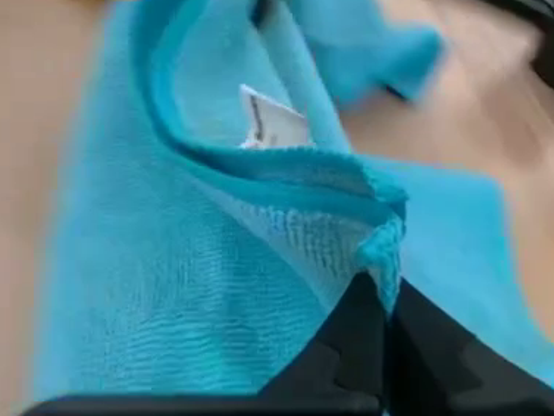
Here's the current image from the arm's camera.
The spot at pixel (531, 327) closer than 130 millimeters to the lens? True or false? false
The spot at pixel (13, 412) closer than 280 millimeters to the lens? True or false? true
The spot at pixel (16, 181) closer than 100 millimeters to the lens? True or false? false
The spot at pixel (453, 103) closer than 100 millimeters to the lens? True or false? false
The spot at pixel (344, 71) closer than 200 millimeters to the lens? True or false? false
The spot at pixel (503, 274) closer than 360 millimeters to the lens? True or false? true
